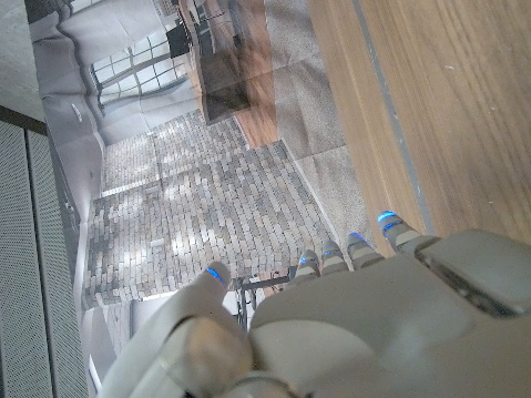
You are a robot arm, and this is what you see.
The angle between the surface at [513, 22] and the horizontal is 0 degrees.
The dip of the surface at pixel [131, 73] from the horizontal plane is 88 degrees.
